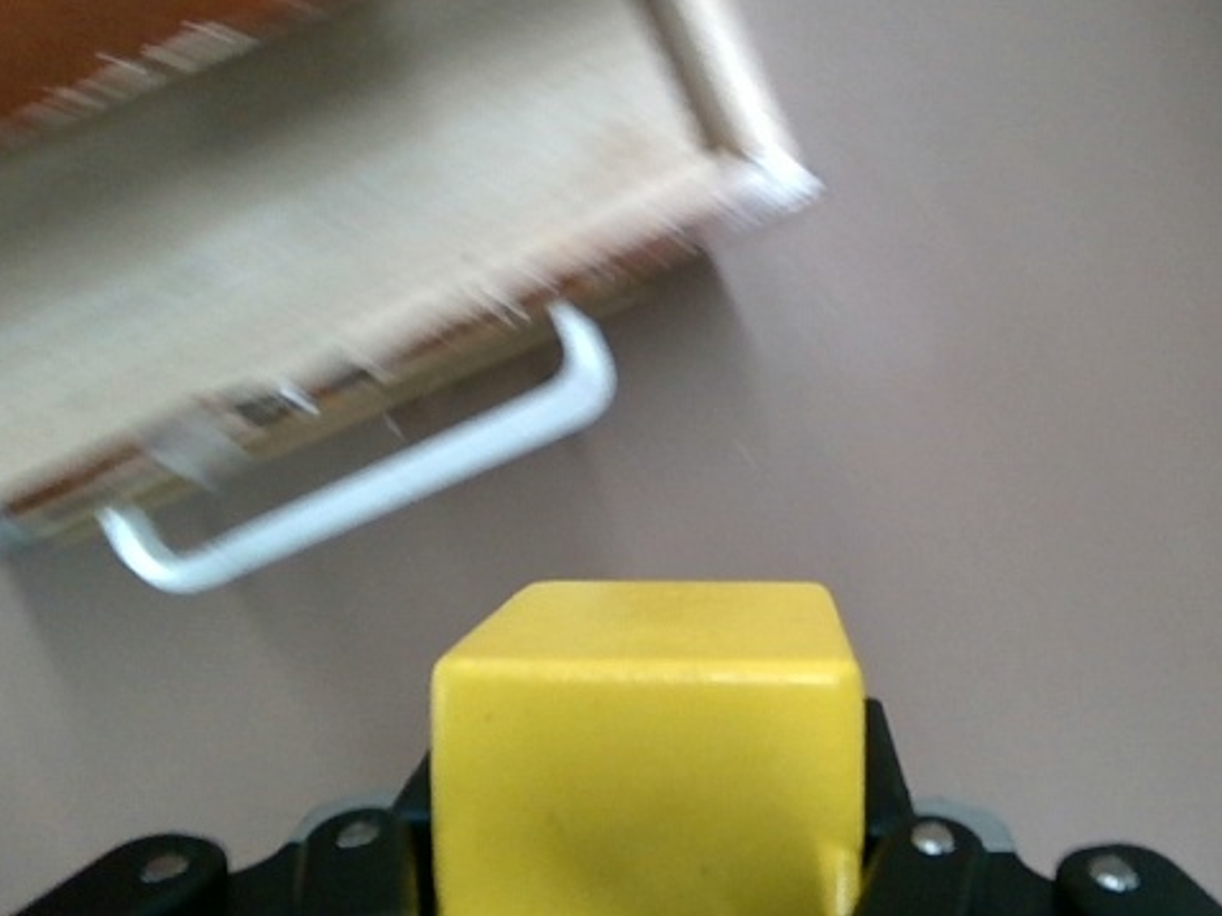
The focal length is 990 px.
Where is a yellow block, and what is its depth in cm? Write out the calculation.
Location: (649, 743)
Edge pixels: (434, 790), (861, 790)
Span in pixels = 861 - 434 = 427 px
True span: about 4.9 cm
Depth = focal length * true span / span in pixels = 990 * 4.9 / 427 = 11.4 cm
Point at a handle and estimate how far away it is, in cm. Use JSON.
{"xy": [575, 399], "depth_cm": 34.2}
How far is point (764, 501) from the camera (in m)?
0.496
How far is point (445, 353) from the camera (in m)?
0.302
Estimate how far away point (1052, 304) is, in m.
0.502
